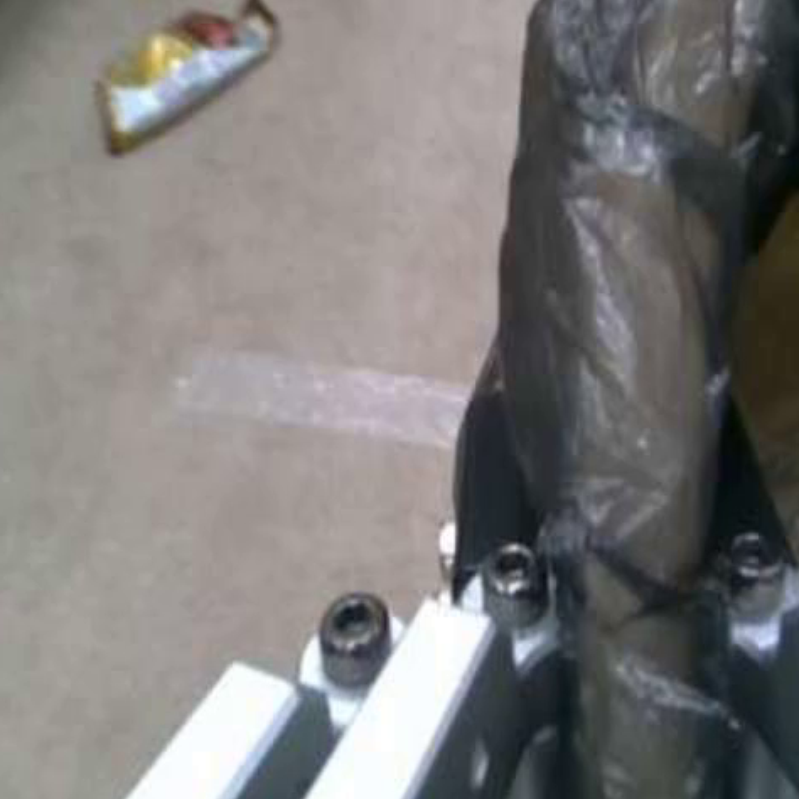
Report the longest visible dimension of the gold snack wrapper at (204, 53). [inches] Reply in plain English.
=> Measured along its longest side, the gold snack wrapper at (204, 53) is about 7.1 in.
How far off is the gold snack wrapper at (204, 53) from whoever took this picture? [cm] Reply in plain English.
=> In this image, the depth of the gold snack wrapper at (204, 53) is roughly 76.5 cm.
